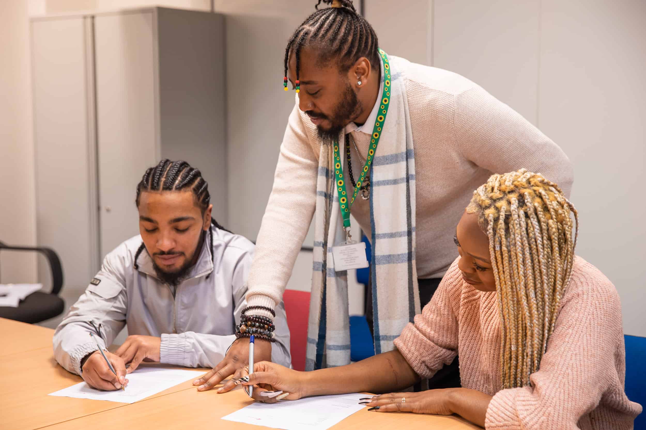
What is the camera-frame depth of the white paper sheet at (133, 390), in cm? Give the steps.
Edge pixels: (49, 393), (202, 371)
Actual size across the view ≈ 40.0 cm
Size in pixels = √((202 - 49)² + (393 - 371)²) = 155 px
Focal length ≈ 630 px
Distance from the camera = focal length · actual size / size in pixels = 630 · 40.0 / 155 = 162.6 cm
